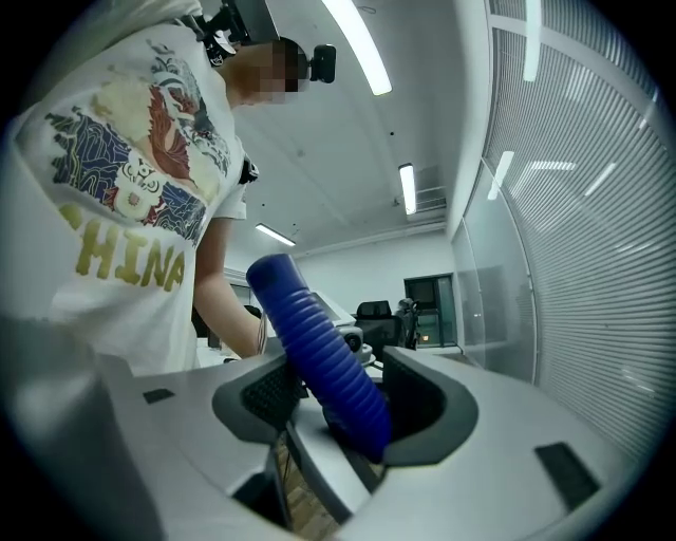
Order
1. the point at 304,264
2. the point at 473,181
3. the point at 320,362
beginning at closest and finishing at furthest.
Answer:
the point at 320,362
the point at 473,181
the point at 304,264

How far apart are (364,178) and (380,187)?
45.6cm

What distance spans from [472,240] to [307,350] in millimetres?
2956

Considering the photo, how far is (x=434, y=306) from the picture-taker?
3714 mm

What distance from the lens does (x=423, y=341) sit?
11.986ft

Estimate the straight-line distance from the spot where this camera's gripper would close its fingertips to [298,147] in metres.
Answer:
3.248

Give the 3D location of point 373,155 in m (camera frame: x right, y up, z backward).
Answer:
(0.609, 2.126, -2.580)

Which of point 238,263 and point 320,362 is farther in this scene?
point 238,263

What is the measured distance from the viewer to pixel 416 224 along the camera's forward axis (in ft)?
13.126

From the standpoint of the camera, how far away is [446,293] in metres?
3.645

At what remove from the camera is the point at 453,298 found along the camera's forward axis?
3.535m

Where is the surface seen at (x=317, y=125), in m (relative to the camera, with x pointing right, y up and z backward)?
(-0.376, 2.312, -2.021)

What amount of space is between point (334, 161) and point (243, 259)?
377.3cm

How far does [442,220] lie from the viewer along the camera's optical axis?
11.889 feet

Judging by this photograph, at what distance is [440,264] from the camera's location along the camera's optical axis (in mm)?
3714

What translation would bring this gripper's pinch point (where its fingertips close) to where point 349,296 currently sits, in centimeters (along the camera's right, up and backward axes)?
(24.6, -73.2, -445.1)

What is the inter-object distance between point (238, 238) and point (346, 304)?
3.829 metres

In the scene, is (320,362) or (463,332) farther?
(463,332)

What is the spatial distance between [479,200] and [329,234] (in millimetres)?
4009

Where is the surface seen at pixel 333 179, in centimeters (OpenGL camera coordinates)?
(-16.0, 190.0, -308.3)

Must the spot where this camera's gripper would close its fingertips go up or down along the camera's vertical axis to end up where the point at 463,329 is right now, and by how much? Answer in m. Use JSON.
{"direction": "down", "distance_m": 1.275}

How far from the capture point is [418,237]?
4118mm

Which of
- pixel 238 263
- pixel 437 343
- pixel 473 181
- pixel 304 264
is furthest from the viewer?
pixel 304 264

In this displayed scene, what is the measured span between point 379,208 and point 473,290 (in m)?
2.847

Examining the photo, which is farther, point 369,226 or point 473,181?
point 369,226

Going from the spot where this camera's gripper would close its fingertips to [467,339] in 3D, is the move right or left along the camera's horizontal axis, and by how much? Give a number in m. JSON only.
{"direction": "right", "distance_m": 2.550}

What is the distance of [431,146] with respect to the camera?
2.268m
